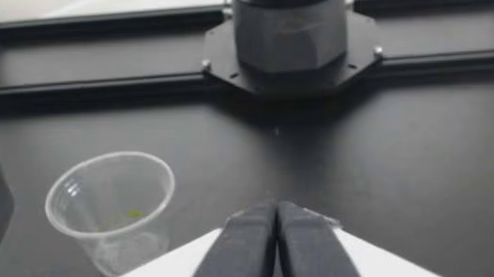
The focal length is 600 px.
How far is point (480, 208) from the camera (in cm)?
49.6
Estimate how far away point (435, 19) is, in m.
0.736
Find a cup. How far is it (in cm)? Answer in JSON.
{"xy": [110, 211], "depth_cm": 49.2}
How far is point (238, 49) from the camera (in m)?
0.647
